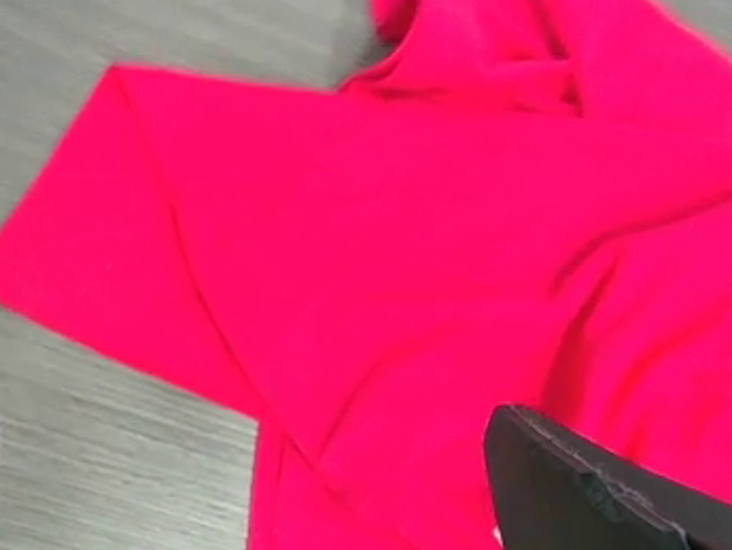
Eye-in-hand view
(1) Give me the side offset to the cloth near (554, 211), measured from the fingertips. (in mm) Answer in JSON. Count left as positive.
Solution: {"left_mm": -132}
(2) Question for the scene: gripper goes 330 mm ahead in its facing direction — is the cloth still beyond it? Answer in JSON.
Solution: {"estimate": false}
